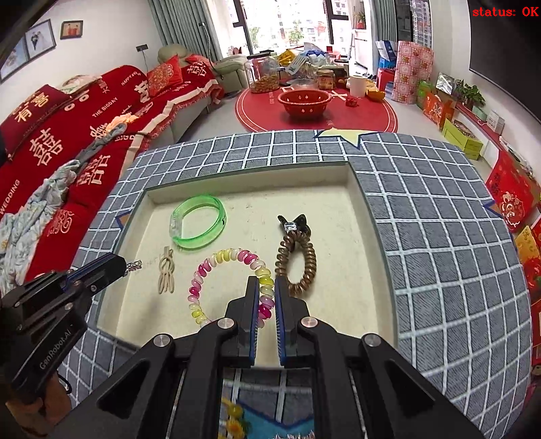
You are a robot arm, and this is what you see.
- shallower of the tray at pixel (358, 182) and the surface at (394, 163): tray at pixel (358, 182)
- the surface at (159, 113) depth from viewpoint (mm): 1079
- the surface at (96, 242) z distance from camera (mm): 282
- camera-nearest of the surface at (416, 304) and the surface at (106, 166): surface at (416, 304)
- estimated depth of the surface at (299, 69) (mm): 803
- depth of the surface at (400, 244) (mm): 190
